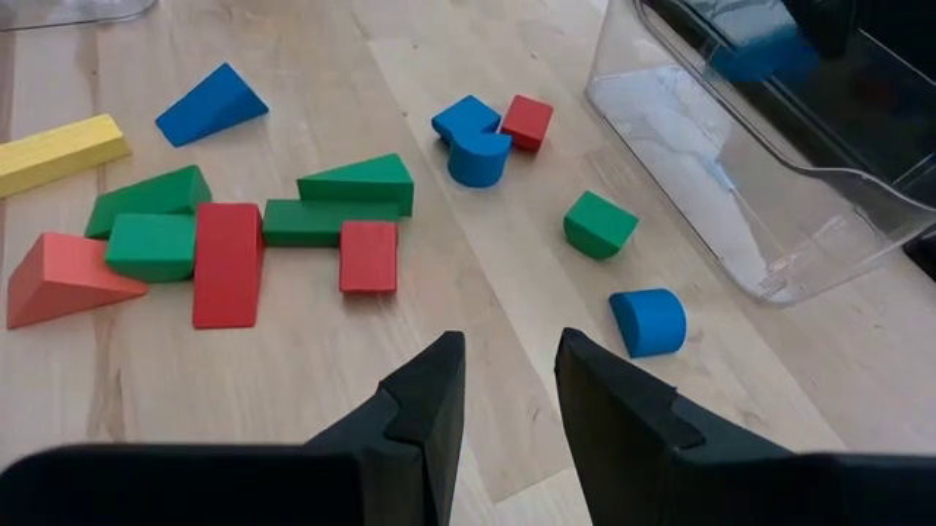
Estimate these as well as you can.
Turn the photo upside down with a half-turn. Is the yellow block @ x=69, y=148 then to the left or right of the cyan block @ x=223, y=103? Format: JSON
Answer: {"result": "right"}
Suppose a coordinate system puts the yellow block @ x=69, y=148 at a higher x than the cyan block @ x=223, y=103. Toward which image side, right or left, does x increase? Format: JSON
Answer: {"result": "left"}
